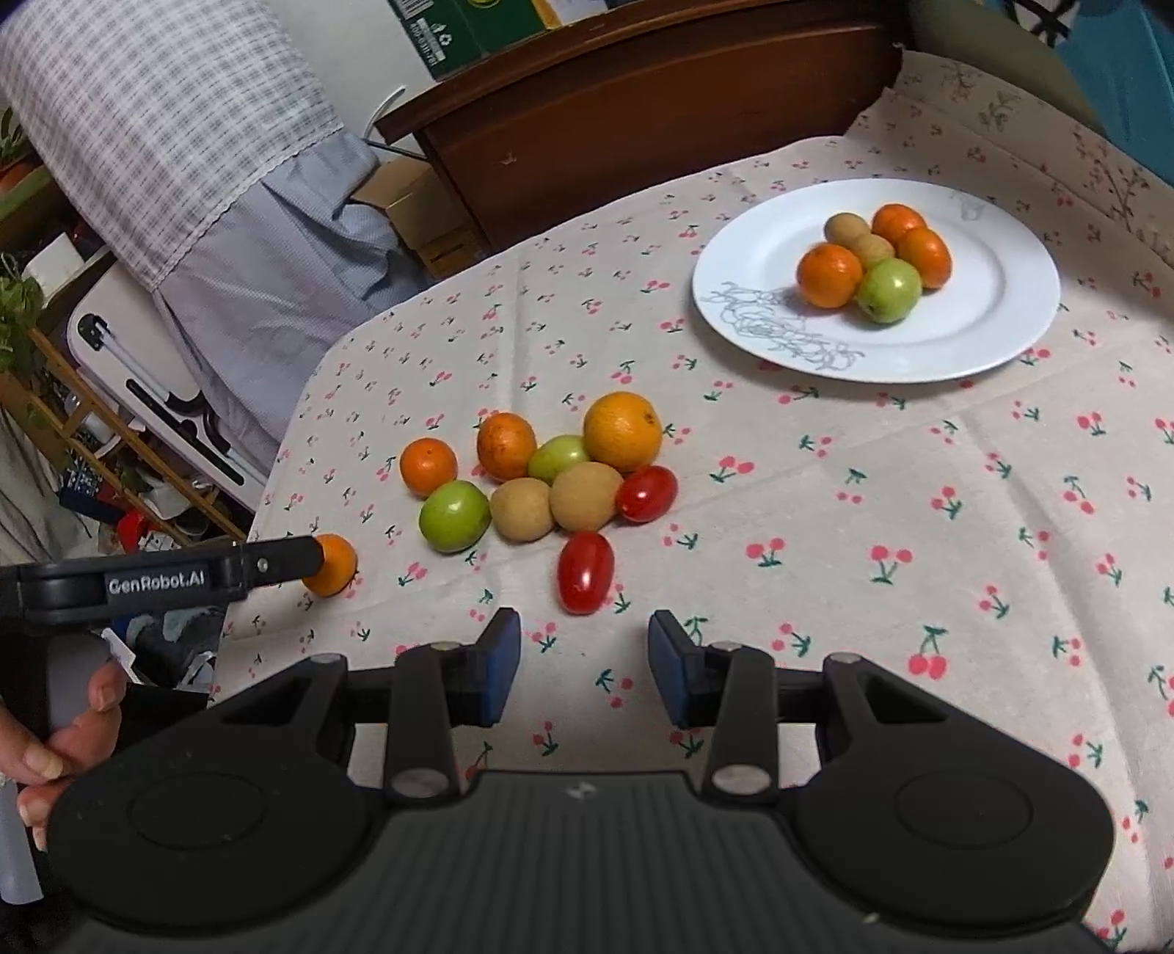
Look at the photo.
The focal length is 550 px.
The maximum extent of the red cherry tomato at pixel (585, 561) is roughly 0.030 meters.
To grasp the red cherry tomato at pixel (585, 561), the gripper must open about 0.020 meters.
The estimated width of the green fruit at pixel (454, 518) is 0.033 meters.
